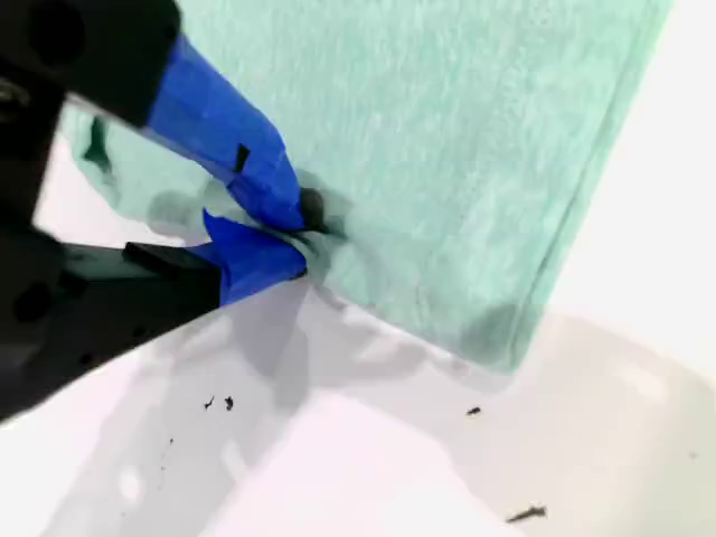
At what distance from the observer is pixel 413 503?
0.12 meters

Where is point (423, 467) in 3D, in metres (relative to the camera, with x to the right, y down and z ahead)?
(0.010, 0.057, 0.120)

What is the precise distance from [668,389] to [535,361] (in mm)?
25

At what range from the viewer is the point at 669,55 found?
0.10 meters

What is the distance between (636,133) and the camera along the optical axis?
10.5 cm

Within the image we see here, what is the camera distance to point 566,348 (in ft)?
0.35

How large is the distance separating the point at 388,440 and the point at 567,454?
4.3cm

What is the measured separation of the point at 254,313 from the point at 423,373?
0.194 ft

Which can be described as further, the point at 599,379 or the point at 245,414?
the point at 245,414

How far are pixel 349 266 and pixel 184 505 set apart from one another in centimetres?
10.5

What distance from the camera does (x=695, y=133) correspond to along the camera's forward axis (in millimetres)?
100

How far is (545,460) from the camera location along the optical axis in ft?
0.35

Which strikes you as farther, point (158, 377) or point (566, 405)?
point (158, 377)

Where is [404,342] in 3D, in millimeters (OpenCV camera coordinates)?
(5, 24, 125)

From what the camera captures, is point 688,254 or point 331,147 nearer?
point 688,254

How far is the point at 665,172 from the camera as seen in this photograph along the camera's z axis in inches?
4.00

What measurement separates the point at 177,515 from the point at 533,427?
12.0 centimetres

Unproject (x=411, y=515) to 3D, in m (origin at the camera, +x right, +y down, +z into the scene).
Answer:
(0.007, 0.069, 0.120)

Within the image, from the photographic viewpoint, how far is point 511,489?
0.361 feet

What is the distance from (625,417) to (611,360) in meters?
0.01

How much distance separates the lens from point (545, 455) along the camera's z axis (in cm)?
10.7
